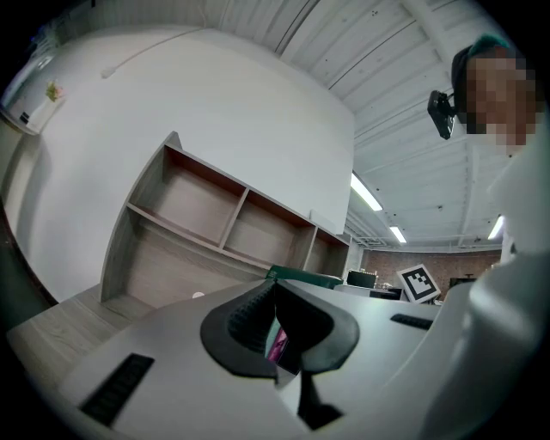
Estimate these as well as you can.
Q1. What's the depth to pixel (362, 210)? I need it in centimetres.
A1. 310.3 centimetres

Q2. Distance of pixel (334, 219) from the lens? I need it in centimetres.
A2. 76.2 centimetres

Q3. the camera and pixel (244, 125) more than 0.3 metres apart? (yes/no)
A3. yes

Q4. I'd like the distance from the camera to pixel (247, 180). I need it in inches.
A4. 21.5 inches

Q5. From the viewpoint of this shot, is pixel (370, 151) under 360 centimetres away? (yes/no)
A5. yes

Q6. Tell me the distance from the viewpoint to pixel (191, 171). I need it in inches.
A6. 16.7 inches

